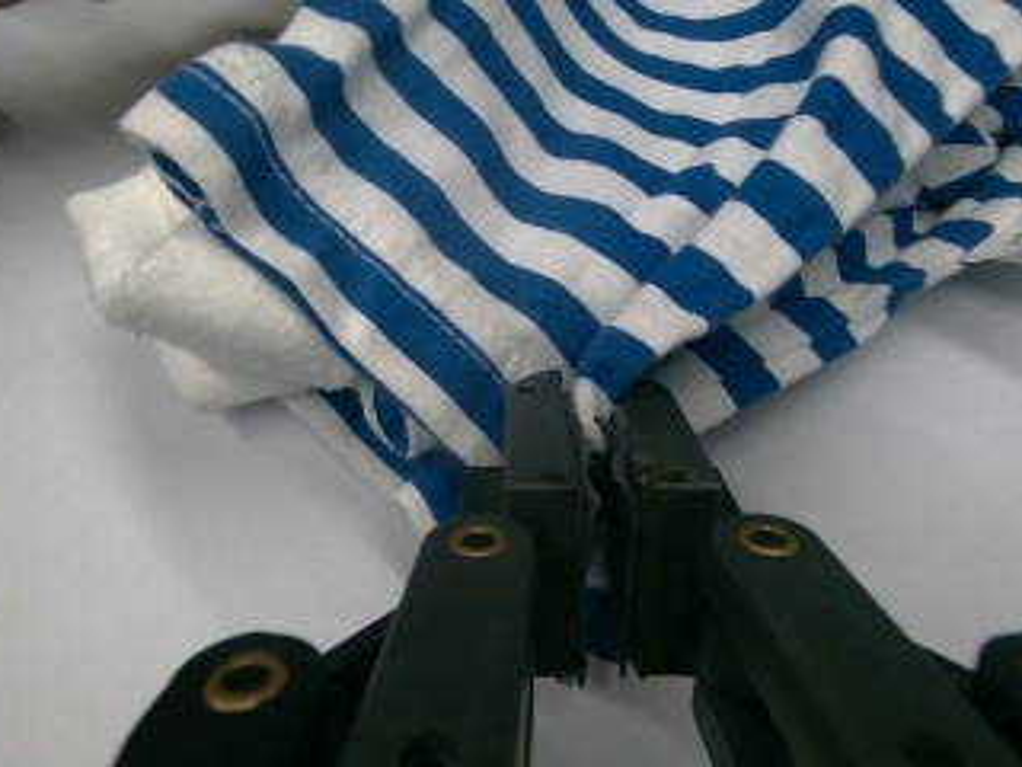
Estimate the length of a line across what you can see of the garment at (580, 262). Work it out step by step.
True size: about 14.8 cm
Edge pixels: (87, 262), (962, 262)
Apparent size = 962 - 87 = 875 px
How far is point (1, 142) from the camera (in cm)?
20.3
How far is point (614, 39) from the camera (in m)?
0.157
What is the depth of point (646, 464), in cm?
7.5
